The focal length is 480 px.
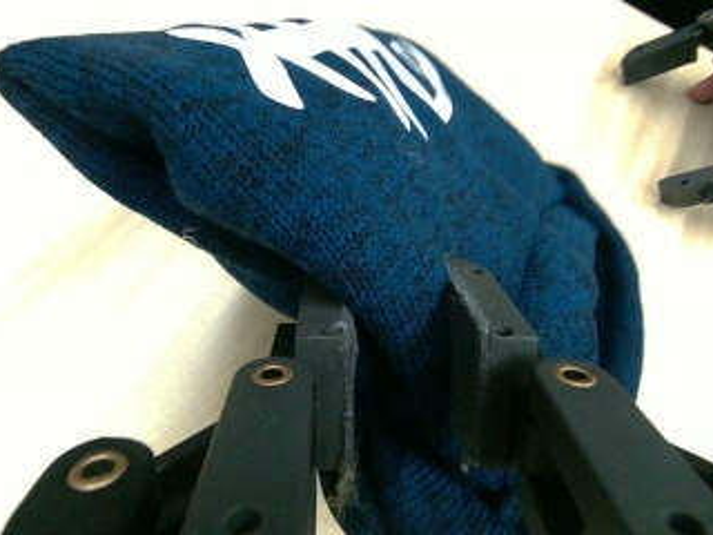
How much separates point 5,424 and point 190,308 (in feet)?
0.24

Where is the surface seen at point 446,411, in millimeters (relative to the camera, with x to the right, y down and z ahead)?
(17, 27, 90)

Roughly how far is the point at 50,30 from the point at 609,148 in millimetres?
318

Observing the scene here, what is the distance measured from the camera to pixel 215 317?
0.653ft

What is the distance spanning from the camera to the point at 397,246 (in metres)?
0.09

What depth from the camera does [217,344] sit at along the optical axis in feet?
0.64

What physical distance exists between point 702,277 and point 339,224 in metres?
0.26

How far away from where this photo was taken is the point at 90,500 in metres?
0.05

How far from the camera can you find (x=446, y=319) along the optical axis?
3.64 inches

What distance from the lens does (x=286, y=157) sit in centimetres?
8.4

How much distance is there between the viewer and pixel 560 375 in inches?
2.77

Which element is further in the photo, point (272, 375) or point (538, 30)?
point (538, 30)

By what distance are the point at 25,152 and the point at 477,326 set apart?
225 millimetres

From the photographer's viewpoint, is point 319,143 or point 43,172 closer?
point 319,143

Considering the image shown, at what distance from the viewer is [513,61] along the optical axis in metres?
0.31

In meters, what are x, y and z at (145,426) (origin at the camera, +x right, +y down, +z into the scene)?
(-0.078, 0.059, 0.177)

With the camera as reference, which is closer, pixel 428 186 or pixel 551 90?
pixel 428 186
